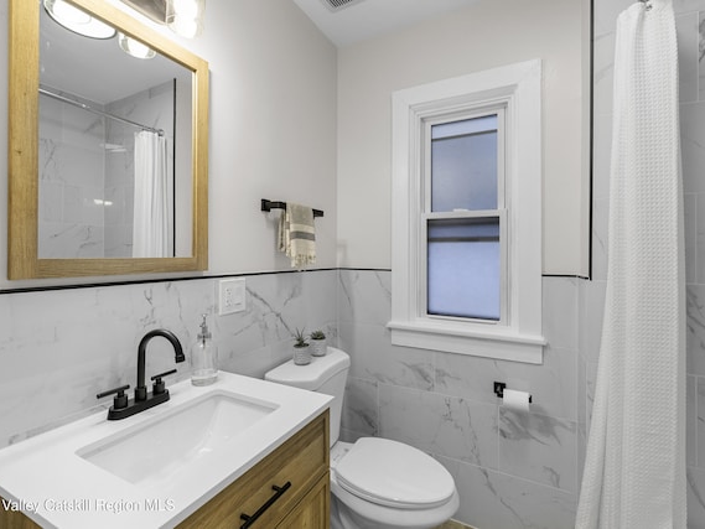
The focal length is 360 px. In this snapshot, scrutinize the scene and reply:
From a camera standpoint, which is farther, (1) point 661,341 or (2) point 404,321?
(2) point 404,321

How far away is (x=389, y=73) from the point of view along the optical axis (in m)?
1.99

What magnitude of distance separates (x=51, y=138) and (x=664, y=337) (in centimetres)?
178

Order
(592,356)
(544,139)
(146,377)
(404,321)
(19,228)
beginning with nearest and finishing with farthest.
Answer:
(19,228), (146,377), (592,356), (544,139), (404,321)

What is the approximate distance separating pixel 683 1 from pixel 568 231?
0.82 m

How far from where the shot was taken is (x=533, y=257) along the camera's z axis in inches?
65.6

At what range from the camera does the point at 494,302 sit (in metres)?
1.84

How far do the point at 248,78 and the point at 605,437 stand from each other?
187cm

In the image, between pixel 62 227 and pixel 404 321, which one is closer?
pixel 62 227

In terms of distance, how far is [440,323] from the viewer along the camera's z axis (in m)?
1.91

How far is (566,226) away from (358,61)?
143 cm

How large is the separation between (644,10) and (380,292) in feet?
4.89

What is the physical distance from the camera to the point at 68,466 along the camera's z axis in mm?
746

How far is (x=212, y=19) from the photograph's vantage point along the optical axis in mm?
1323

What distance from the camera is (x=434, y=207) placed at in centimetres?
201

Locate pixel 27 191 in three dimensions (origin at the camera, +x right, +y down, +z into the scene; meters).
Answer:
(-0.76, -0.17, 0.82)

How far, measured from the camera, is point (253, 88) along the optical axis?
4.97 ft

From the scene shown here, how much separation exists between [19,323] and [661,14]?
197 cm

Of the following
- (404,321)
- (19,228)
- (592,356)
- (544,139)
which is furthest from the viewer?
(404,321)

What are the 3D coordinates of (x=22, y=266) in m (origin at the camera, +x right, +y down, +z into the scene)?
(-0.76, 0.01, 0.81)

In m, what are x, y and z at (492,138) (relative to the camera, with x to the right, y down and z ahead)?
(0.71, -0.64, 1.86)

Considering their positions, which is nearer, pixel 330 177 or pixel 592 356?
pixel 592 356

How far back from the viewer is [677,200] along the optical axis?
1.11 meters
